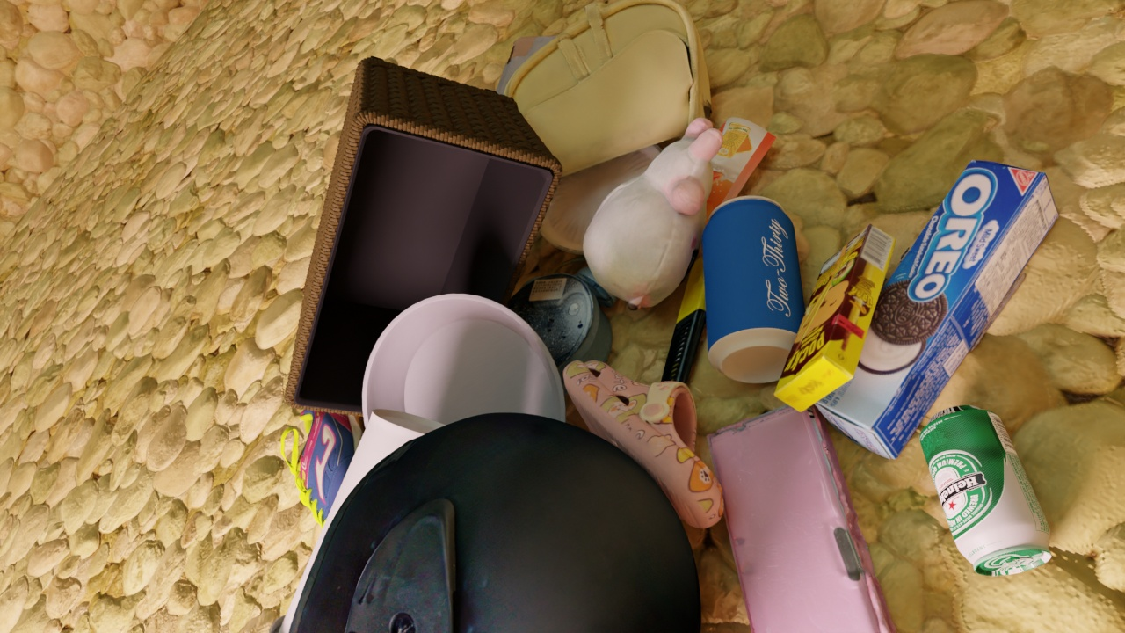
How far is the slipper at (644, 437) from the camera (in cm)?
64.0
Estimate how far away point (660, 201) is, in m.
0.686
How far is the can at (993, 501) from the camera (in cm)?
51.4
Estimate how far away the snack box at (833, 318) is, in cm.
58.8
